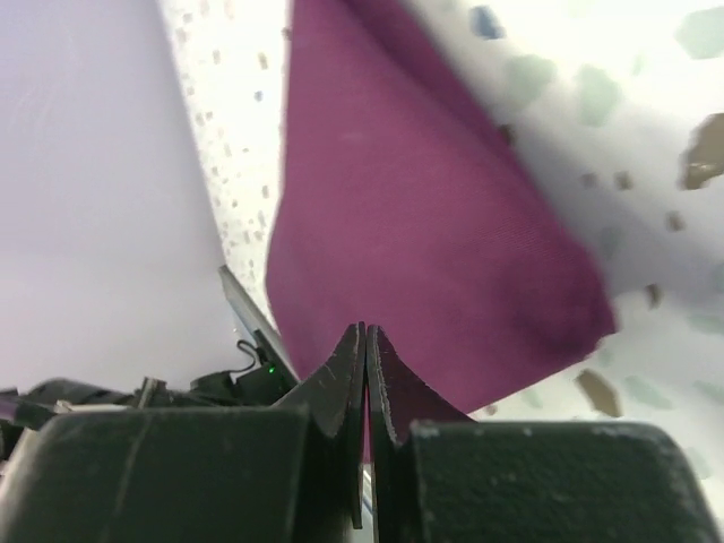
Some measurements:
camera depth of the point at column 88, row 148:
64.6 centimetres.
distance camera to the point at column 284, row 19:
29.8 centimetres.
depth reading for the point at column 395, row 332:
24.2 centimetres.
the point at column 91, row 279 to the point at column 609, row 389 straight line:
79.2 centimetres.
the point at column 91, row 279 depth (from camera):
73.3 centimetres.
